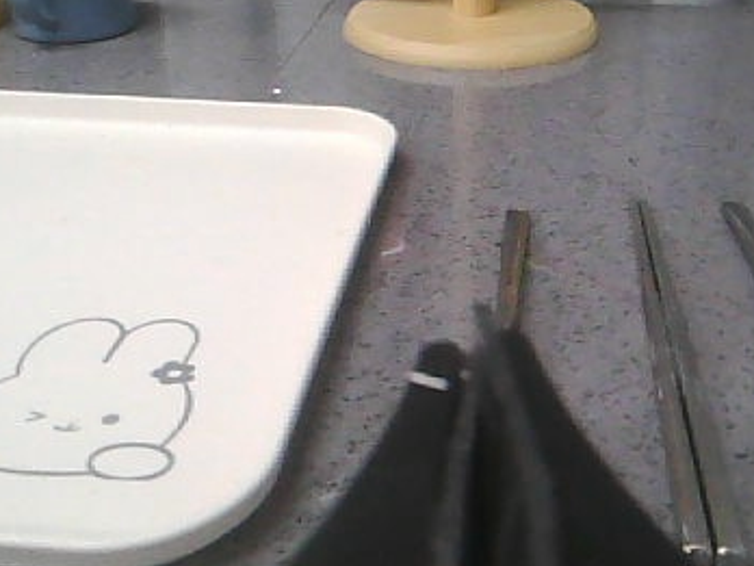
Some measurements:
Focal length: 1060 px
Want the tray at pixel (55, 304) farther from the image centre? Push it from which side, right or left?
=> right
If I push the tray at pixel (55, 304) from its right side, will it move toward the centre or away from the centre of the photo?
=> away from the centre
